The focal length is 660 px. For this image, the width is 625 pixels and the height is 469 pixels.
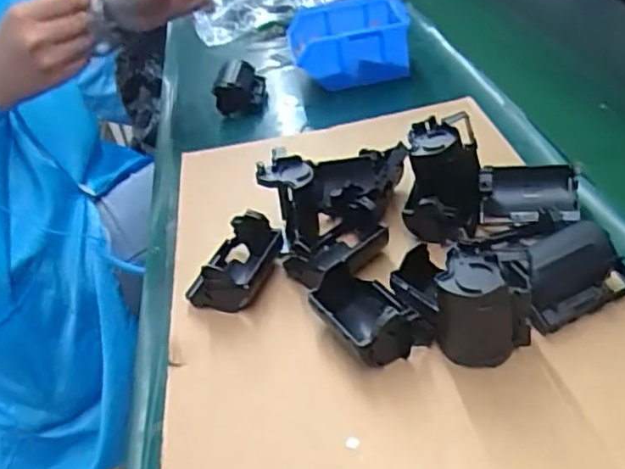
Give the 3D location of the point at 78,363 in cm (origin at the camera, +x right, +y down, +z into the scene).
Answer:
(-27.1, 15.0, 79.4)

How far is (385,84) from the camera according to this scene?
0.768 meters

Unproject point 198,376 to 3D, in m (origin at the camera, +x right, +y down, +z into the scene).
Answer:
(-0.071, 0.090, 0.424)

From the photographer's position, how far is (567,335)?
0.393m

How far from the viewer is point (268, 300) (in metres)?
0.470

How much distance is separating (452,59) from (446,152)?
31.6 cm

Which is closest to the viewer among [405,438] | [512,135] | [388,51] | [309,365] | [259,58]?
[405,438]

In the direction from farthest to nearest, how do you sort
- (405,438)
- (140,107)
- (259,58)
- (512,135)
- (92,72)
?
(92,72)
(140,107)
(259,58)
(512,135)
(405,438)

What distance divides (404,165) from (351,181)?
0.055 metres

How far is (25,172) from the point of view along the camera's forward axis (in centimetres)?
74.7

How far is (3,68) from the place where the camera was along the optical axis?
62.8 centimetres

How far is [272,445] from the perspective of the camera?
37.1 cm

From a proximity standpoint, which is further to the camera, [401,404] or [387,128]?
[387,128]

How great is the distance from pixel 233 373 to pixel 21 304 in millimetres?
446

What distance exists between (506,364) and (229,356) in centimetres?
17.7

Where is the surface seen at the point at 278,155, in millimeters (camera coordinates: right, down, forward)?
(-25, -60, 501)

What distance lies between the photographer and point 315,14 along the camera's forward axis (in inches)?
32.05

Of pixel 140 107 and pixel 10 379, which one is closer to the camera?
pixel 10 379

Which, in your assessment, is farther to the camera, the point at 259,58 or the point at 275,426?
the point at 259,58

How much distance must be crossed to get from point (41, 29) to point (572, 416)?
0.546 meters

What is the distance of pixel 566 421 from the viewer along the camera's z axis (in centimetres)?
34.3

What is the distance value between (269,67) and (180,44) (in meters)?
0.207

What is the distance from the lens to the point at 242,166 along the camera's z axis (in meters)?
0.651
